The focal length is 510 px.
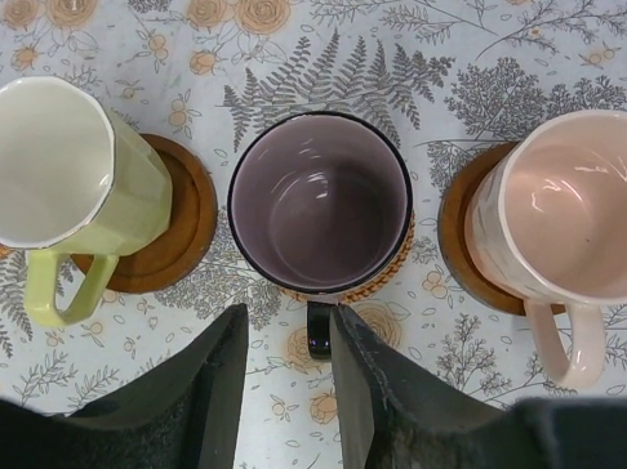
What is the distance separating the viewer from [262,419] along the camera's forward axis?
12.62 inches

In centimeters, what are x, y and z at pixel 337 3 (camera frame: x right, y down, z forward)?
(1.6, -16.1, 35.7)

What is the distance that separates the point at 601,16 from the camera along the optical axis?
0.340m

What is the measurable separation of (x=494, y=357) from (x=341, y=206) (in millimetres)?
134

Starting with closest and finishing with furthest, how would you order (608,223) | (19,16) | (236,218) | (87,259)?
(236,218), (608,223), (87,259), (19,16)

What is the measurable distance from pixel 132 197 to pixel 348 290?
4.55 inches

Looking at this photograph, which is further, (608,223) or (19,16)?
(19,16)

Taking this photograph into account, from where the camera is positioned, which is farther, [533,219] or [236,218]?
[533,219]

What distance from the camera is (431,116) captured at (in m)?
0.340

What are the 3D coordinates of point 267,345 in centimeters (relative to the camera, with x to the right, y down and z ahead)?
(-3.0, 7.3, 32.7)

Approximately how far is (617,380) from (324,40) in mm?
288

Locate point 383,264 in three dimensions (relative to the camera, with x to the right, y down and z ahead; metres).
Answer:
(0.032, 0.014, 0.235)

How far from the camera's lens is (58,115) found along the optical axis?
257mm

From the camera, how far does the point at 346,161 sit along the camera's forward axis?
30.3 cm

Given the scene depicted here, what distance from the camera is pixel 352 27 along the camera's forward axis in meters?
0.353

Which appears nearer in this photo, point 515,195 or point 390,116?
point 515,195

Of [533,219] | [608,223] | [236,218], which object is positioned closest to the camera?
[236,218]

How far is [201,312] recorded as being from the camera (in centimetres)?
33.4

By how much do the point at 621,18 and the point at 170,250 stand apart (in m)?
0.331

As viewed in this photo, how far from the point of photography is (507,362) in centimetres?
31.4

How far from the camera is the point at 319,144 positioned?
11.04 inches

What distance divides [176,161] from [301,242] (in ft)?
0.336

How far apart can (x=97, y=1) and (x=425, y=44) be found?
9.51 inches
